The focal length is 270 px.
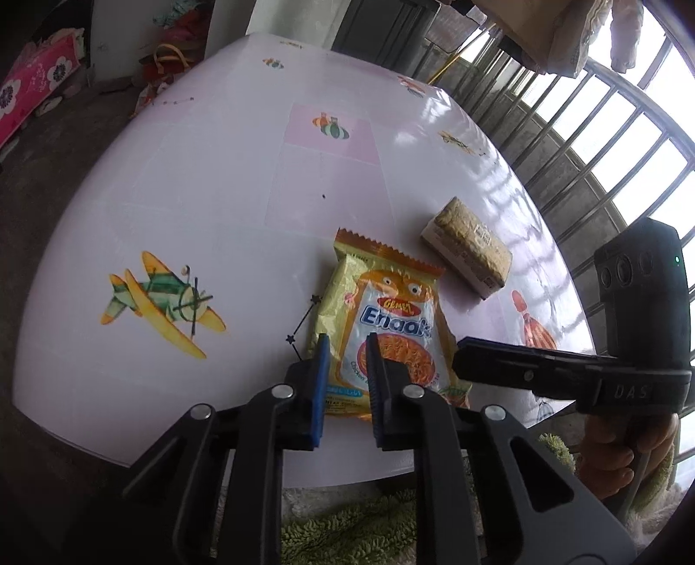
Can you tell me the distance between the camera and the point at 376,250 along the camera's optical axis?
0.165m

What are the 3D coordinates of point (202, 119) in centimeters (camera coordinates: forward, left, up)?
(18.9, 13.6, 14.6)

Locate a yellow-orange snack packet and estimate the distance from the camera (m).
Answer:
(382, 304), 0.156 m

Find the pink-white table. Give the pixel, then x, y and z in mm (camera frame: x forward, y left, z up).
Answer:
(174, 196), at (143, 114, 53)

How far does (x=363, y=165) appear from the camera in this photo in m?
0.231

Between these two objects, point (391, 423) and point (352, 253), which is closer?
point (391, 423)

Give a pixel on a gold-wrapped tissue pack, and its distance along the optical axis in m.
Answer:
(467, 252), 0.182 m

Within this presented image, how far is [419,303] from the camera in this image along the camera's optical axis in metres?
0.165

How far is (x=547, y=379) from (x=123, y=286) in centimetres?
21.9

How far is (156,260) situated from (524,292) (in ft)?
0.999

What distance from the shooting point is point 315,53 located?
0.423 m

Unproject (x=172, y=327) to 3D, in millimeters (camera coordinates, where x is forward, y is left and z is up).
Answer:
(108, 86, -25)

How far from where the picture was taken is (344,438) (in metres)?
0.113

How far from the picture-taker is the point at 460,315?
0.180 m

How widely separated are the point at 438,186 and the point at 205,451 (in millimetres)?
286

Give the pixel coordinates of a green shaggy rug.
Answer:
(348, 530)

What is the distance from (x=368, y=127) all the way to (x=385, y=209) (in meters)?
0.141

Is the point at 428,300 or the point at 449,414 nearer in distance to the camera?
the point at 449,414

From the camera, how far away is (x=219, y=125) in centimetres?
19.2

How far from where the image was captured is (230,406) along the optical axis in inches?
4.03

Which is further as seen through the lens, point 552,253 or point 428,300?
point 552,253
